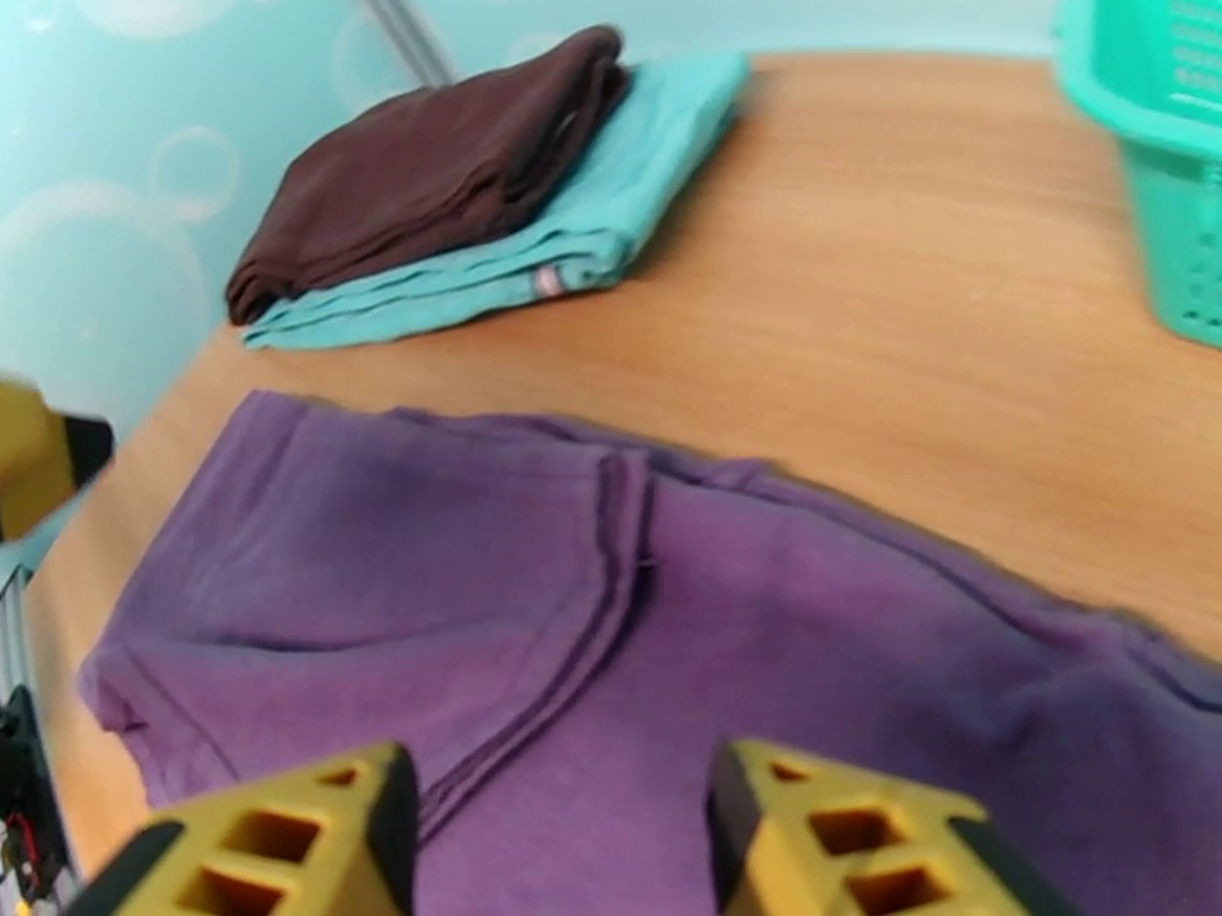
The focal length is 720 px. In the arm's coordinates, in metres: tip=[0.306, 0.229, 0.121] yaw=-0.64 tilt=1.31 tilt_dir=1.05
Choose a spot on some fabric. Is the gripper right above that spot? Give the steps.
Fabric: pixel (398, 575)
Where the gripper would land: (740, 867)
Offset right in the image ≈ -0.121 m
Offset up in the image ≈ 0.127 m
Image right, in the arm's axes = (cos(yaw), sin(yaw)) = (cos(-0.64), sin(-0.64)) = (0.802, -0.597)
Image up, in the arm's axes = (-sin(yaw), cos(yaw)) = (0.597, 0.802)
Move = offset right × image right + offset up × image up = -0.121 × (0.802, -0.597) + 0.127 × (0.597, 0.802) = (-0.021, 0.174) m
New position = tip + move = (0.306, 0.229) + (-0.021, 0.174) = (0.285, 0.403) m
Distance to move = √((-0.021)² + 0.174²) = 0.175 m
Lined up (within 0.02 m)? 0.175 ≥ 0.02, so no
